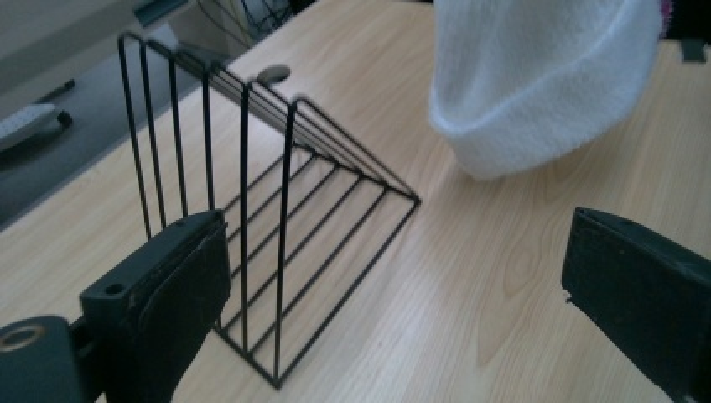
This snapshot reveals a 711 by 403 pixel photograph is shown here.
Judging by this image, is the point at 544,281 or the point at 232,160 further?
the point at 232,160

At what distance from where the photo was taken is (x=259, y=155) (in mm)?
408

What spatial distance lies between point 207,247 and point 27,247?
42.2 cm

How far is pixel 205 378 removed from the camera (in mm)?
265

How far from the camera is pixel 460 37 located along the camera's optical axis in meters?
0.261

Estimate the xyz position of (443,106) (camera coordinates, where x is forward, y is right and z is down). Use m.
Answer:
(0.292, 0.070, -0.076)

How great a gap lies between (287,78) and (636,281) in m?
0.485

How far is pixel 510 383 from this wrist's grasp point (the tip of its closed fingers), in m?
0.189

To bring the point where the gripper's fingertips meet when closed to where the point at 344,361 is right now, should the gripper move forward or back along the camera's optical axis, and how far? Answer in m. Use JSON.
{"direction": "forward", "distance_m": 0.145}

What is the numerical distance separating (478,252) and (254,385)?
0.649 ft

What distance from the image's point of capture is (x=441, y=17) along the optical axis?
0.861 feet

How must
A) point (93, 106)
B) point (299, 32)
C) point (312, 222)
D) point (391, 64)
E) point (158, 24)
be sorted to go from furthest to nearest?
1. point (93, 106)
2. point (158, 24)
3. point (299, 32)
4. point (391, 64)
5. point (312, 222)

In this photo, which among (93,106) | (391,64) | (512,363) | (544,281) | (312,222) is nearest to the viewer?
(512,363)

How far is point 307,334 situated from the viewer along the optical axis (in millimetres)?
274

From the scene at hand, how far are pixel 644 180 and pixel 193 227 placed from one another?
1.228 feet

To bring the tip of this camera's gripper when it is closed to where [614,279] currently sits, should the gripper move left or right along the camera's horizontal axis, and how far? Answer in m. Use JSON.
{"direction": "right", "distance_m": 0.044}

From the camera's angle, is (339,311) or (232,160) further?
(232,160)

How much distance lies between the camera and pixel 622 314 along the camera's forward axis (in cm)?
7.4

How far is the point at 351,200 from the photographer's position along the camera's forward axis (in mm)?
347

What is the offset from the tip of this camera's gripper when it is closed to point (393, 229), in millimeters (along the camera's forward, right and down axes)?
(207, 23, 17)

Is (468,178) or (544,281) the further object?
(468,178)

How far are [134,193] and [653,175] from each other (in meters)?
0.510

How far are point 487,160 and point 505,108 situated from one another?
4.3cm

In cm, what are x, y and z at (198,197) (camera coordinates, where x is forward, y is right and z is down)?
(38.0, -16.4, -0.5)

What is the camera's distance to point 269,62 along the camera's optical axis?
525 mm

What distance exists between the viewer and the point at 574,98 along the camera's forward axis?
0.831 ft

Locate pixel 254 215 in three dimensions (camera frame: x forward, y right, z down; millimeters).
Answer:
(352, -99, 13)
